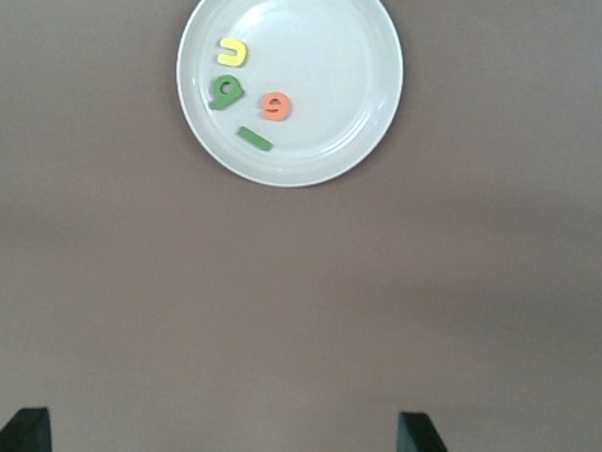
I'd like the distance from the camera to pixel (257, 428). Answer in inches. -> 25.4 in
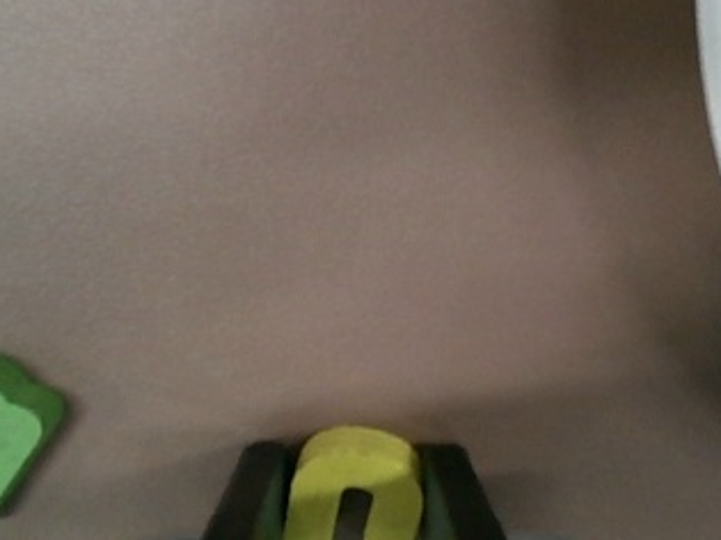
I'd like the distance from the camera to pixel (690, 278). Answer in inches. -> 5.5 in
